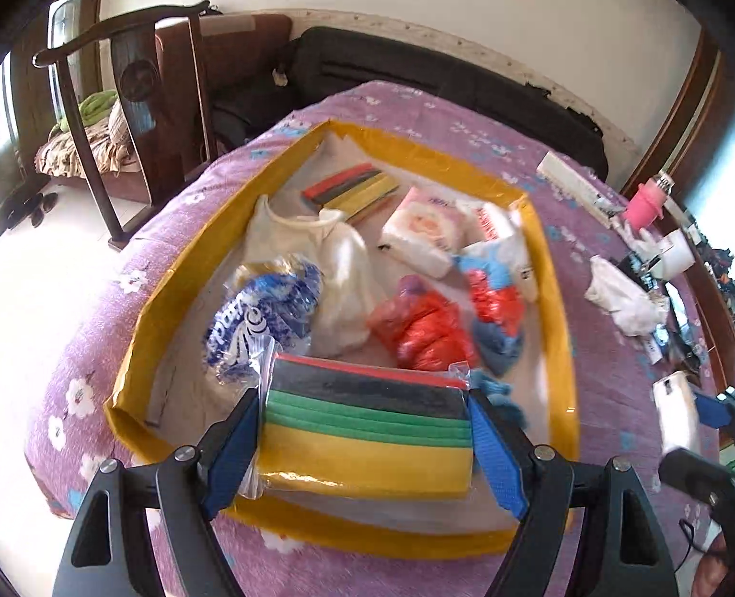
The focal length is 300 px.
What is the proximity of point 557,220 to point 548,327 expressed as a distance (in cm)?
24.9

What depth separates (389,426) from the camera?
95mm

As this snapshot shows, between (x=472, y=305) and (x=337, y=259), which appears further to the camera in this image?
(x=472, y=305)

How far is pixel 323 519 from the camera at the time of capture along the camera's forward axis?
9.9 centimetres

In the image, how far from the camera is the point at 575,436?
0.12 meters

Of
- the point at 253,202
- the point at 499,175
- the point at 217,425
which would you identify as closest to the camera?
the point at 217,425

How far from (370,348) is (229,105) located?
1.26m

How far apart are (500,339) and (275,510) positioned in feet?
0.50

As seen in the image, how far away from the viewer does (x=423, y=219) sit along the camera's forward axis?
0.21m

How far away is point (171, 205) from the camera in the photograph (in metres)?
0.20

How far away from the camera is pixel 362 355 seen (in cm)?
16.2

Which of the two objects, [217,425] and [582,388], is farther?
[582,388]

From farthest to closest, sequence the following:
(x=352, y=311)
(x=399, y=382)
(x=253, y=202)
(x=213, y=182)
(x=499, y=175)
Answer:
(x=499, y=175)
(x=213, y=182)
(x=253, y=202)
(x=352, y=311)
(x=399, y=382)

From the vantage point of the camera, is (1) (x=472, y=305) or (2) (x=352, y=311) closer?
(2) (x=352, y=311)

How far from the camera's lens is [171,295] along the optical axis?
12.6cm

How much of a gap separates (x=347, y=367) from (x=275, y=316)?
3.9cm

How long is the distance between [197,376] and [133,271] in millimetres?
95

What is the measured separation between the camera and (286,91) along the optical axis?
3.780 ft

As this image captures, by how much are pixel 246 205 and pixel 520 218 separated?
25.1 cm

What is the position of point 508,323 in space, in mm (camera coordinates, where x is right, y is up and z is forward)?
(86, -15, 165)

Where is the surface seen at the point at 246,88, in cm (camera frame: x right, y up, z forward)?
(-55.0, 97.9, 102.5)

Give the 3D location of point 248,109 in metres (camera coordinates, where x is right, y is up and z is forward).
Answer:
(-0.482, 0.787, 0.958)

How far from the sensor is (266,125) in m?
1.02
